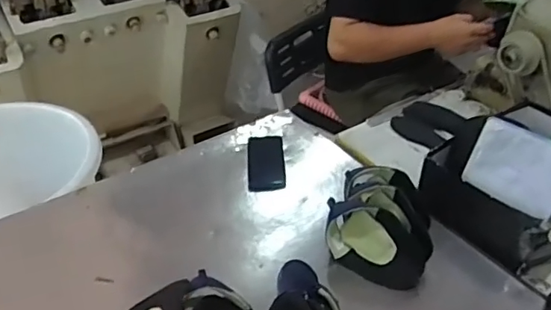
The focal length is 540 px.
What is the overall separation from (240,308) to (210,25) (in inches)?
54.64

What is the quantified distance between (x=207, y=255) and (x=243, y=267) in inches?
3.53

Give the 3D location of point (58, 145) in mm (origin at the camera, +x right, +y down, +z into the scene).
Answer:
(-614, -27, 1517)

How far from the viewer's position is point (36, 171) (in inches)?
59.55

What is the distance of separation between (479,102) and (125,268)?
3.065ft

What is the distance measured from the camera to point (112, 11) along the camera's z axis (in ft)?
6.03

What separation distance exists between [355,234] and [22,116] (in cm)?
104.8

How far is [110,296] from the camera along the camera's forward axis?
907mm

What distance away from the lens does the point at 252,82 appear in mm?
2393

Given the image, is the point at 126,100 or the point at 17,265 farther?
the point at 126,100

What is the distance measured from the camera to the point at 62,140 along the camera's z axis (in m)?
1.51

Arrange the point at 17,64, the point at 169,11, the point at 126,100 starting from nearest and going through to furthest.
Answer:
1. the point at 17,64
2. the point at 169,11
3. the point at 126,100

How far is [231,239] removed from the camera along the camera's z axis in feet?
3.35

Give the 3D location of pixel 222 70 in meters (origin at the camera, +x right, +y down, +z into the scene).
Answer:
(-0.227, -0.363, 2.325)

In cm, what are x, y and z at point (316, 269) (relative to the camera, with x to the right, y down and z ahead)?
(7.0, 19.4, 91.4)

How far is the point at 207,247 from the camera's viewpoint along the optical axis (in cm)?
102.6

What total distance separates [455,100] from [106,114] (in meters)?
1.43

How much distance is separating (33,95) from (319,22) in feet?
3.34

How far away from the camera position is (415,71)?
1.80 metres

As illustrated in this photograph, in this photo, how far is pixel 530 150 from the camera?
0.90 metres

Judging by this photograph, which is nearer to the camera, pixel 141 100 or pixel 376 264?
pixel 376 264

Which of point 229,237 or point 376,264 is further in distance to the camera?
point 229,237

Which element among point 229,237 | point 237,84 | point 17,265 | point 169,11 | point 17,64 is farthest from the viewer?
point 237,84
